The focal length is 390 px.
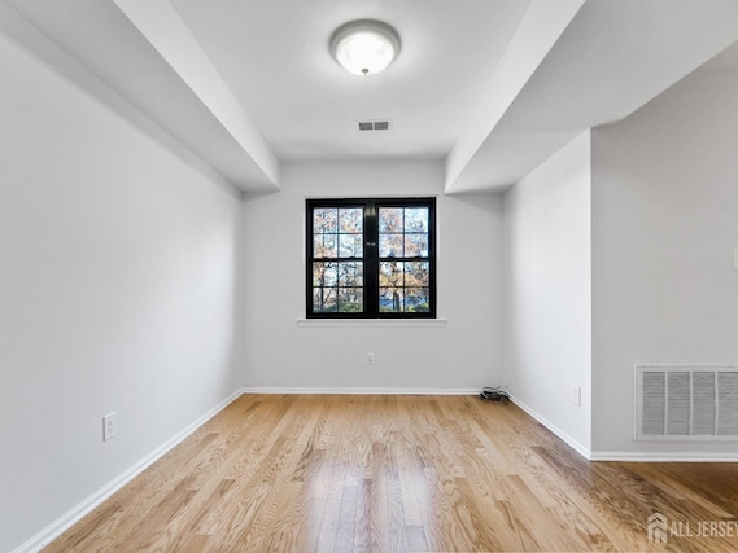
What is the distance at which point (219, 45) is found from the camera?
216 cm

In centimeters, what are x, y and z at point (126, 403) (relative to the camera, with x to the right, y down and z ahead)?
(-136, 71, 220)

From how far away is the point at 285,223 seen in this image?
4169 millimetres

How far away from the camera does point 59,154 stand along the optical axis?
1733mm

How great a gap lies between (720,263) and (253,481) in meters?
3.06

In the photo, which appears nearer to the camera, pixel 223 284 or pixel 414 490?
pixel 414 490

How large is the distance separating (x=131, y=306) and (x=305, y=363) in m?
2.13

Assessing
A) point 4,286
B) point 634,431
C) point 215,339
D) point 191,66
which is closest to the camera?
point 4,286

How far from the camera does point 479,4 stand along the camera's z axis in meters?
1.85

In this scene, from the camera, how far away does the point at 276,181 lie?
13.0 feet

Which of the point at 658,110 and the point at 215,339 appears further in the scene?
the point at 215,339

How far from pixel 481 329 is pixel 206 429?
107 inches

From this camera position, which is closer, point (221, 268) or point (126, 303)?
point (126, 303)

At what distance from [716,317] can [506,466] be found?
5.19 ft

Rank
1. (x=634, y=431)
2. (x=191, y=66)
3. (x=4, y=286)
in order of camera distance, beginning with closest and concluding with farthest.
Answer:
(x=4, y=286) → (x=191, y=66) → (x=634, y=431)

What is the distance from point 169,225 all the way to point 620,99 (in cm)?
281

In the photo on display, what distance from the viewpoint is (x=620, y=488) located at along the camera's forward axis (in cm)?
208

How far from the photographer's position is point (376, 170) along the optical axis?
4156mm

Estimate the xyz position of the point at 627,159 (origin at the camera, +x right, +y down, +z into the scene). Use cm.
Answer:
(162, -73, 246)

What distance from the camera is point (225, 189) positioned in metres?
3.69

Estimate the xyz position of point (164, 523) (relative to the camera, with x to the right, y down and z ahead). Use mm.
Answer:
(-929, 1123, 1785)

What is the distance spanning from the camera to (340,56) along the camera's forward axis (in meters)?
2.16

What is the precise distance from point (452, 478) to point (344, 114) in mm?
2618
